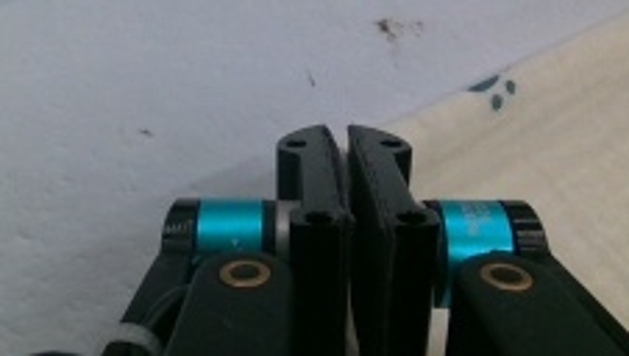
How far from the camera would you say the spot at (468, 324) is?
It's about 7.1 cm away.
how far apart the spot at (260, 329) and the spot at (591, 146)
Best guess: 11.7 cm.
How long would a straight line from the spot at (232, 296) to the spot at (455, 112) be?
They're about 7.8 cm apart.
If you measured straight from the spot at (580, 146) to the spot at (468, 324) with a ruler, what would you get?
Looks like 9.5 cm.
